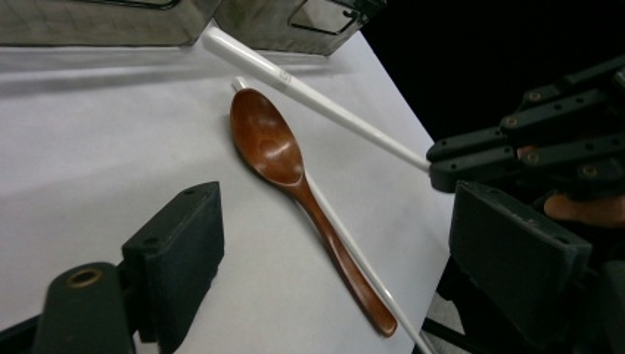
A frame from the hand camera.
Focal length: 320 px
From where the camera stands, is the surface at (553, 227) or the surface at (413, 248) closer?
surface at (553, 227)
From where the camera stands, is the surface at (569, 101) or the surface at (366, 18) closer?
surface at (569, 101)
From where the camera stands, is the surface at (370, 328) or the surface at (468, 221) closer?
surface at (468, 221)
If I'm looking through this camera, how far away is the surface at (21, 257) (metres)? Digits only.
0.108
